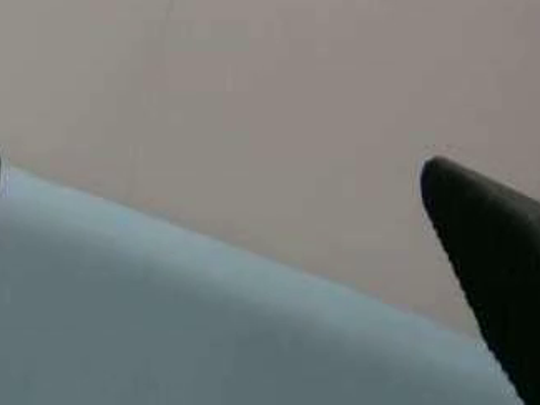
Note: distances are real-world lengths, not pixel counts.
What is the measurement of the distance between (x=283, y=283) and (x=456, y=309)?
0.22 metres

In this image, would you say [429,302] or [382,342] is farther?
[429,302]

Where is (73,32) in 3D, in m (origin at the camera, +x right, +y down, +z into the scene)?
(-0.149, -0.097, 0.386)

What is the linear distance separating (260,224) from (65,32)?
190 millimetres

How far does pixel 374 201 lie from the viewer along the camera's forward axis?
1.524 ft

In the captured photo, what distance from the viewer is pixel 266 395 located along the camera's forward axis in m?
0.33

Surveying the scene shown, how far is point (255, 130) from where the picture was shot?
43.2 cm

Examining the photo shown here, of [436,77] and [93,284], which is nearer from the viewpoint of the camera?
[93,284]

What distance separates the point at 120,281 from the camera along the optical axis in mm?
300

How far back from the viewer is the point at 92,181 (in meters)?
0.40

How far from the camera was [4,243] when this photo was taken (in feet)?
0.93

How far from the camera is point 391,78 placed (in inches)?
18.12

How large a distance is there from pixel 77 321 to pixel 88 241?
35mm

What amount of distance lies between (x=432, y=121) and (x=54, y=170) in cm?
30.9

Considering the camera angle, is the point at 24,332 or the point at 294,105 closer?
the point at 24,332

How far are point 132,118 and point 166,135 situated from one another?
0.03m

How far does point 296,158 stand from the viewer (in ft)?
1.45

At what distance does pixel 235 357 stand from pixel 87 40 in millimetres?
211

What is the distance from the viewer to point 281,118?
0.44 meters

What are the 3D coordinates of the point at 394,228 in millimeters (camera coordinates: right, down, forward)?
(100, 15, 472)

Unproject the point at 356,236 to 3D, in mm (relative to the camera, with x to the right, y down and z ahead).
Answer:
(68, 20, 463)
